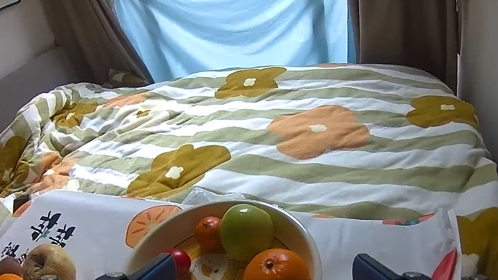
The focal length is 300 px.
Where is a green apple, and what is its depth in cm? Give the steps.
Pixel: (245, 226)
Edges: (220, 232), (273, 232)
Apparent size = 273 − 220 = 53 px
Physical size ≈ 5.3 cm
Depth = focal length × physical size ÷ apparent size = 300 × 5.3 ÷ 53 = 30.0 cm
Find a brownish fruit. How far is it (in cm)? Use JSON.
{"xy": [47, 259], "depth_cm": 28.1}
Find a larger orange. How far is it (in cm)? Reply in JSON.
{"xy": [277, 276], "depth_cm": 23.7}
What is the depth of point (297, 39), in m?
1.421
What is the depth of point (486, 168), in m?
0.546
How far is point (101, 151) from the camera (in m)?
1.020
